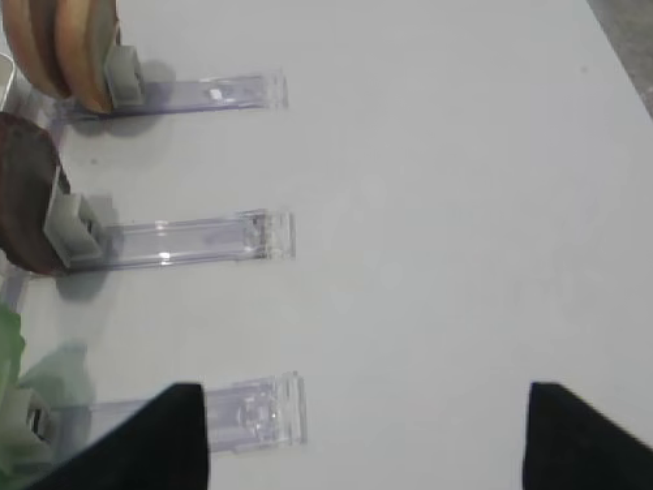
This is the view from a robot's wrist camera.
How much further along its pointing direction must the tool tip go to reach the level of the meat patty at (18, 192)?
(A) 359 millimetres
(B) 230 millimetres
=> B
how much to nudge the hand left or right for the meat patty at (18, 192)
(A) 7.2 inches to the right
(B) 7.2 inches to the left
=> B
